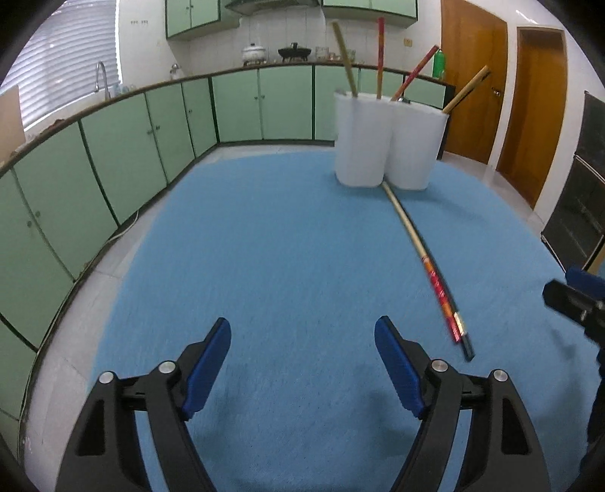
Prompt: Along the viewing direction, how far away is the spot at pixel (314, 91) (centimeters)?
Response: 151.7

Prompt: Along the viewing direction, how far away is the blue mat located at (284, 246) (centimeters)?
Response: 21.3

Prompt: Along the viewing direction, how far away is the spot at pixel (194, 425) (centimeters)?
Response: 10.2

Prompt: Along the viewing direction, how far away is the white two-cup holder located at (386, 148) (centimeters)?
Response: 25.3

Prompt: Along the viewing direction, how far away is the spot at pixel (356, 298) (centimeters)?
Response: 17.3

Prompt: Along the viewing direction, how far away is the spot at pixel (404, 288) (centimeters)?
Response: 17.7

